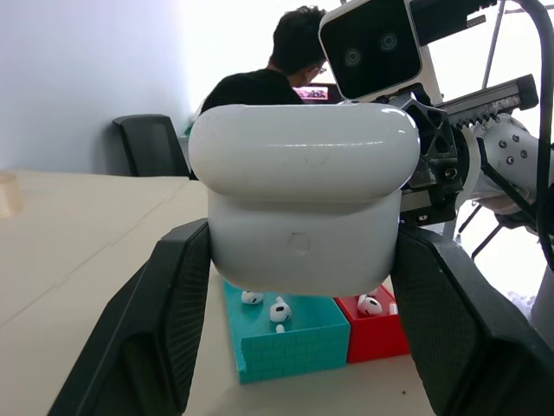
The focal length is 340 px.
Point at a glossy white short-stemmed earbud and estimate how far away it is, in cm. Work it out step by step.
Position in the image: (280, 311)
Opposite edges: (271, 320), (287, 304)
Span in pixels = sqrt((287 - 271)^2 + (320 - 304)^2) = 23 px
True span: about 2.1 cm
Distance from the camera = focal length * true span / span in pixels = 340 * 2.1 / 23 = 31.0 cm
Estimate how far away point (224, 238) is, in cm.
9.1
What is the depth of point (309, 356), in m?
0.26
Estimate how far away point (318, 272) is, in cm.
8.9
